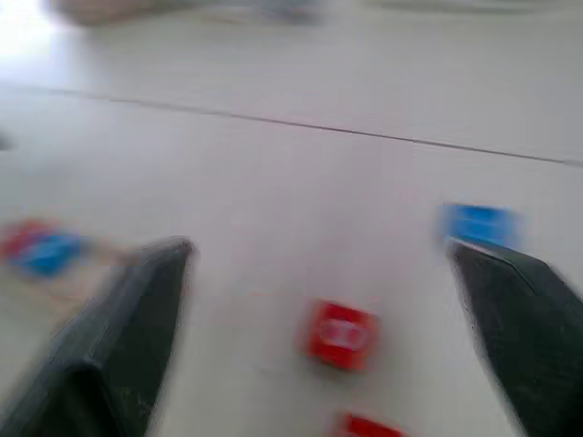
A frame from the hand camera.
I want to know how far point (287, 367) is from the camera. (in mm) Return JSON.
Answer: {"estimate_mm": 164}
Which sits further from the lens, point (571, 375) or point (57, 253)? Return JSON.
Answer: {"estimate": "point (57, 253)"}
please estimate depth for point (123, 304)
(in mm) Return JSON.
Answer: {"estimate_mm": 65}
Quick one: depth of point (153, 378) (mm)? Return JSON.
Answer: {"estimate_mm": 70}
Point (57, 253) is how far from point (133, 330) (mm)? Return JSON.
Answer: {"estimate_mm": 232}
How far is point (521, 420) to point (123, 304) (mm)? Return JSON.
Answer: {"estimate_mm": 77}
